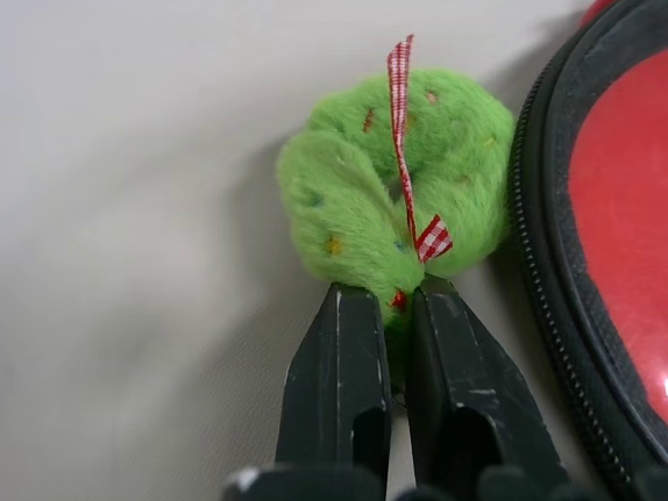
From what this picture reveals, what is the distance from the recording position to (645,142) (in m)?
0.119

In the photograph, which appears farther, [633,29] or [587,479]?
[633,29]

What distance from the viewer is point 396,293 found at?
0.270 ft

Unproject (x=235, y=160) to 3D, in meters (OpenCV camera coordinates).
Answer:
(-0.026, -0.024, 0.124)

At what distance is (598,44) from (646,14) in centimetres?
2.3

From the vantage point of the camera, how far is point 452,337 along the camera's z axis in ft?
0.231

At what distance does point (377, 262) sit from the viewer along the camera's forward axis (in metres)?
0.083

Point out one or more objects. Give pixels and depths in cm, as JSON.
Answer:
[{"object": "fluffy green zipper tag", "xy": [376, 193], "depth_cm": 9.1}]

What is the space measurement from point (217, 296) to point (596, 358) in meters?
0.080

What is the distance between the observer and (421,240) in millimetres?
90

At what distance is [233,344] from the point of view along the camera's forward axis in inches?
4.10

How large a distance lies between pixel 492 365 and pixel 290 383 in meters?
0.030

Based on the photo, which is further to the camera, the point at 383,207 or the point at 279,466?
the point at 383,207

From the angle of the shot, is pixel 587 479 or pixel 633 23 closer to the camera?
pixel 587 479

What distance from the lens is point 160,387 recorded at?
101 mm

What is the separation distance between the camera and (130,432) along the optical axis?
9.8 cm

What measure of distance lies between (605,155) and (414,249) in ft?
0.214

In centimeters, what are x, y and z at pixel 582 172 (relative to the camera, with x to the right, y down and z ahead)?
(6.2, -1.9, 11.2)
